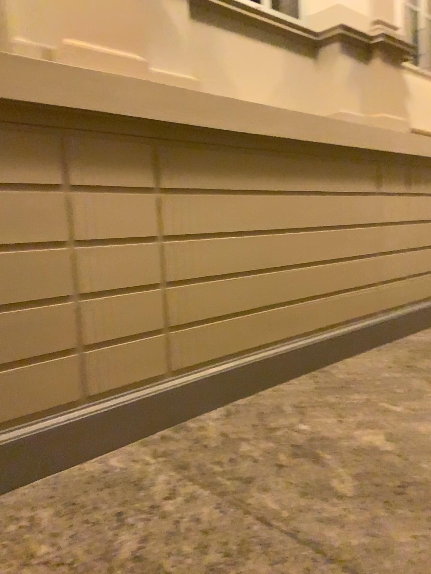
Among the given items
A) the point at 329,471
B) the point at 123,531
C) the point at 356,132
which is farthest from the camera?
the point at 356,132

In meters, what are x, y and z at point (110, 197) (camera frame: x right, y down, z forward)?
(-0.62, -0.49, 2.82)

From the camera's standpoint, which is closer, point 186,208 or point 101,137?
point 101,137

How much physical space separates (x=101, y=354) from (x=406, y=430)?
1888 millimetres

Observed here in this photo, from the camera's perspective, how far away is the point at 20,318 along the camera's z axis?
248 cm

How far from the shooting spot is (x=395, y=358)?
4.31 metres

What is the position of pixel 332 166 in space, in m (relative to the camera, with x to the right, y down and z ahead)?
(1.10, -1.07, 4.44)

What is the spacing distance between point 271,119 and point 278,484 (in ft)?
8.56

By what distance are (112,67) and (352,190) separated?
2774 millimetres

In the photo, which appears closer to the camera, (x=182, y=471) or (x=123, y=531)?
(x=123, y=531)

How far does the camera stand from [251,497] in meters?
2.24

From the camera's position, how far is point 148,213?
3016 millimetres

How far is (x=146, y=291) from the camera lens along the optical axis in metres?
3.04

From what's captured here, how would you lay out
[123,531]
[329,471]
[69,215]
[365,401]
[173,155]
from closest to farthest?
[123,531], [329,471], [69,215], [173,155], [365,401]

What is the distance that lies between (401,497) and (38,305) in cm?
203

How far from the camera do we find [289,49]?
4430 millimetres

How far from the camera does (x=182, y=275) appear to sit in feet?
10.6

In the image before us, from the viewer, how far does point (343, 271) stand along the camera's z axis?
4672mm

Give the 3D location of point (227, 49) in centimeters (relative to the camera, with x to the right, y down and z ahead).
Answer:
(10, -193, 396)

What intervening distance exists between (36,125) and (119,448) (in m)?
1.87

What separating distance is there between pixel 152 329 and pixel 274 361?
124 cm

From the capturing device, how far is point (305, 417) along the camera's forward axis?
10.3ft

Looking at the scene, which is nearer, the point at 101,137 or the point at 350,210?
the point at 101,137
